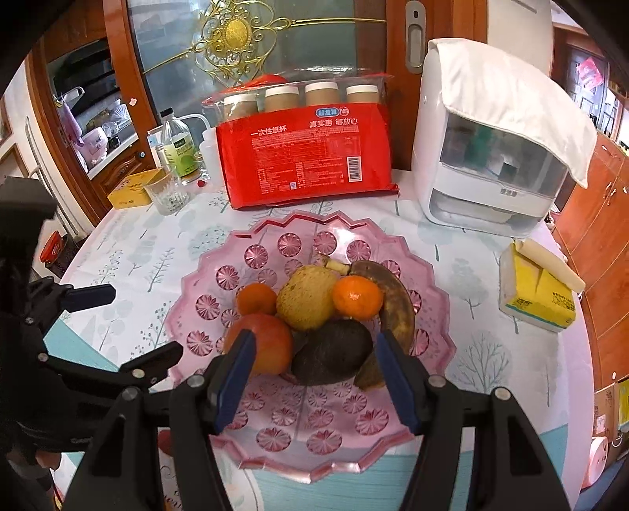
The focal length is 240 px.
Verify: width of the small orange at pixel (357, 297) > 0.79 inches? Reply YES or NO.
YES
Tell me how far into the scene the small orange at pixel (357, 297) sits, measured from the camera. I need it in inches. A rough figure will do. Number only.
8
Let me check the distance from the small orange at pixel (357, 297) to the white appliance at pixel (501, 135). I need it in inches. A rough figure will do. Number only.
12
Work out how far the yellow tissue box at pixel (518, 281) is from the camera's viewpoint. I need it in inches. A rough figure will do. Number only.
9
